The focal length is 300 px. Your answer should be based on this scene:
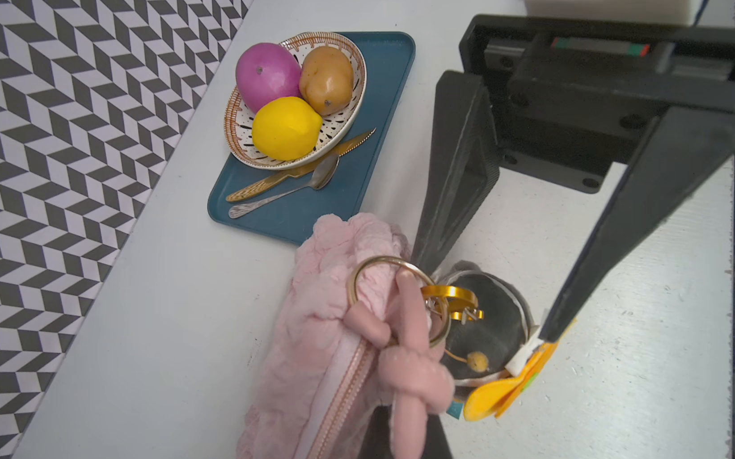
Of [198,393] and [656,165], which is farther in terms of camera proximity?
[198,393]

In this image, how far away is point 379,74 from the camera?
1.322ft

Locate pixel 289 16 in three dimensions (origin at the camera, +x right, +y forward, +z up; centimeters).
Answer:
(-12.8, 51.9, 33.3)

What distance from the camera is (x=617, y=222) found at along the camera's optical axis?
8.8 centimetres

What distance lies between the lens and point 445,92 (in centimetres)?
12.1

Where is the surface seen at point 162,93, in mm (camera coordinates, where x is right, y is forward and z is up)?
(-303, 468, 189)

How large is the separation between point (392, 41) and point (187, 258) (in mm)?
388

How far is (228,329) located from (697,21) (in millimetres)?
402

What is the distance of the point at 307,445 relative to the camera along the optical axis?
0.098 m

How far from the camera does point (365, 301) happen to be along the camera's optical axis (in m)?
0.102

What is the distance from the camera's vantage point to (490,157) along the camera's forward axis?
130 millimetres

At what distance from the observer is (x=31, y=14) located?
35.0 centimetres

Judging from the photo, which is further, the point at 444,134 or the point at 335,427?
the point at 444,134

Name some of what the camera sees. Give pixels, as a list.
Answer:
- gold carabiner (450, 292)

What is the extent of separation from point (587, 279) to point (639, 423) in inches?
8.51

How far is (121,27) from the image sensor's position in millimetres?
414

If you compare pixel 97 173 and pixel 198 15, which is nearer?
pixel 97 173

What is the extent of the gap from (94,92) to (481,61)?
493 mm
